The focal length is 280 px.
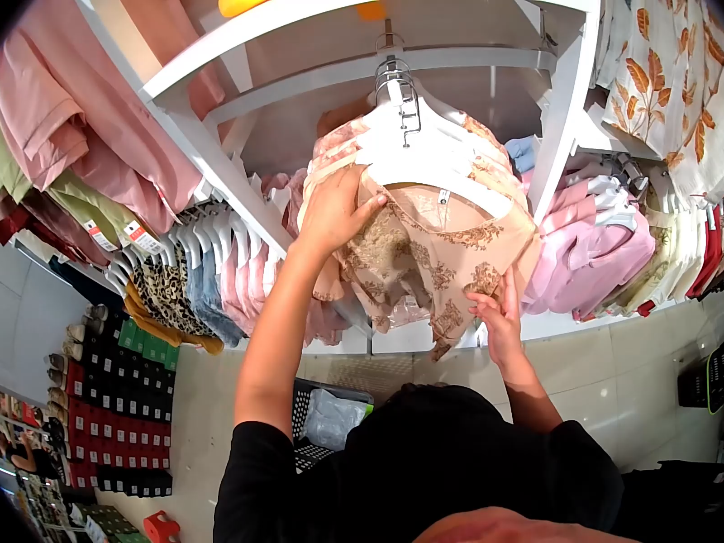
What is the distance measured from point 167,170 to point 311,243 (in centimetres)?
26.8

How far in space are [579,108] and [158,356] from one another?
238.8 centimetres

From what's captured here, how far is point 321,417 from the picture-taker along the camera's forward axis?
49.66 inches

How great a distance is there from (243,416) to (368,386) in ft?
3.923

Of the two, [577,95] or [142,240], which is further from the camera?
[142,240]

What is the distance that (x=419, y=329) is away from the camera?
1358 millimetres

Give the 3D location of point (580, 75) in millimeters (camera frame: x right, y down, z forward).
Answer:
(259, -232, 188)

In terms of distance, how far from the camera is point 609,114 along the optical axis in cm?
20.4

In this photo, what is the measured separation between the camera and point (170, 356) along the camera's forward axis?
165.9cm

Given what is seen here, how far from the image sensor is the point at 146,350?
4.780 ft

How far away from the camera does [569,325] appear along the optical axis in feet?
3.679

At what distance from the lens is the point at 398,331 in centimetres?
136.9

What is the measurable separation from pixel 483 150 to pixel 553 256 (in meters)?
0.278

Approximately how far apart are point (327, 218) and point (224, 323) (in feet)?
2.018

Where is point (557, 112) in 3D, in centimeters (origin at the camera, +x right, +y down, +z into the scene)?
(27.7, -22.6, 27.4)

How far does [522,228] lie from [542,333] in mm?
1162

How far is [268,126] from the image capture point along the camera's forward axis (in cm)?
62.8

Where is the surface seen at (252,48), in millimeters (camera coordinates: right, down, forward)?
(-260, -517, 456)

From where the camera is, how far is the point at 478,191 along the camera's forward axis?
1.177ft
